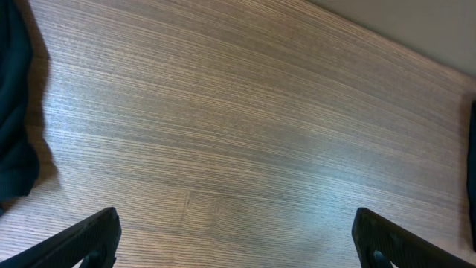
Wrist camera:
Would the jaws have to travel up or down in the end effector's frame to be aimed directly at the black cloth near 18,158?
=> To aim directly at the black cloth near 18,158, the end effector must shift, in its own frame, down.
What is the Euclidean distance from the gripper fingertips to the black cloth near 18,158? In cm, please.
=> The gap from the gripper tips to the black cloth near 18,158 is around 22.3 centimeters.
